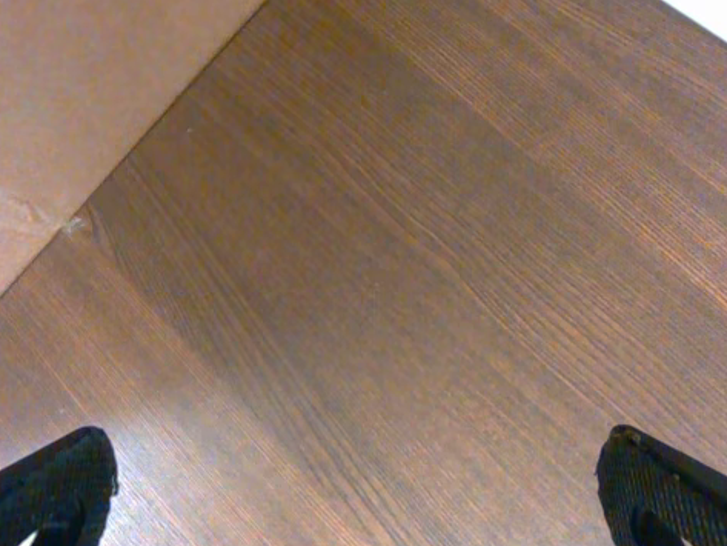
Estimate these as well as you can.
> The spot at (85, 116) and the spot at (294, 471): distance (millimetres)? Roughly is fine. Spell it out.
Two hundred ninety-nine millimetres
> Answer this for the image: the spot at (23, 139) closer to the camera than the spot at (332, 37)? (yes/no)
Yes
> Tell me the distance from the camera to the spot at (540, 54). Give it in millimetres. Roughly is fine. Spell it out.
Three hundred seventy millimetres
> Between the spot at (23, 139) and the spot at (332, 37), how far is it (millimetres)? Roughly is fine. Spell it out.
Two hundred thirty-seven millimetres
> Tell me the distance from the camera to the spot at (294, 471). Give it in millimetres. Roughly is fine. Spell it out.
Three hundred sixty millimetres
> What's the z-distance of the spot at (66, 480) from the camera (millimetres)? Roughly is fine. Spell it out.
Eighty millimetres
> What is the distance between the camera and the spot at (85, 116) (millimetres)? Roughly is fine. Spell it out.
Three hundred sixty-one millimetres
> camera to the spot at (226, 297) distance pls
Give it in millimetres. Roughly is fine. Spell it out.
Three hundred eighty-six millimetres
